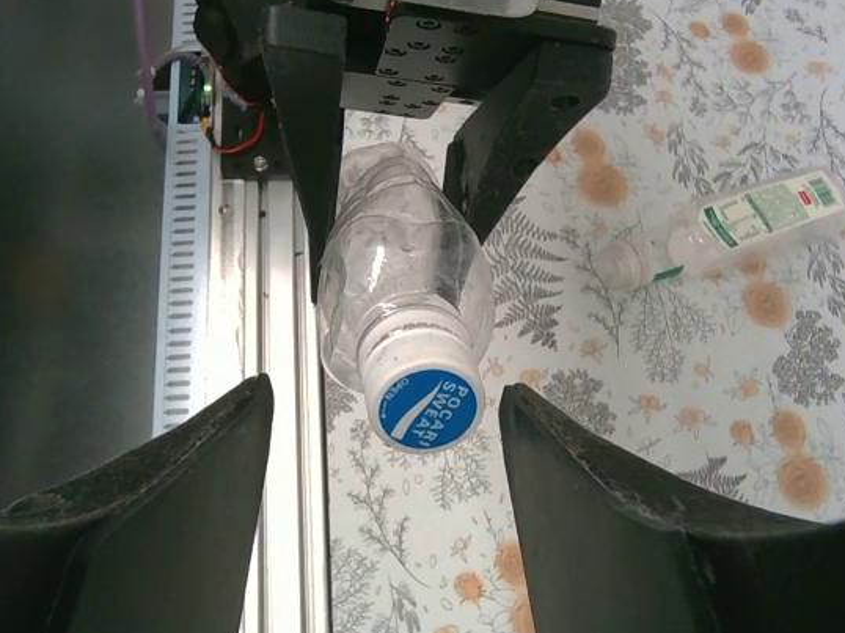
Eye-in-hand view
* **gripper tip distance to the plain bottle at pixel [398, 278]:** 4.1 cm
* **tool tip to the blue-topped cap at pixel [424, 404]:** 1.0 cm
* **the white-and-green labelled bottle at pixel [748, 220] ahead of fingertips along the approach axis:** 28.9 cm
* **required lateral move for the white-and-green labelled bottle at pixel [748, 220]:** Right
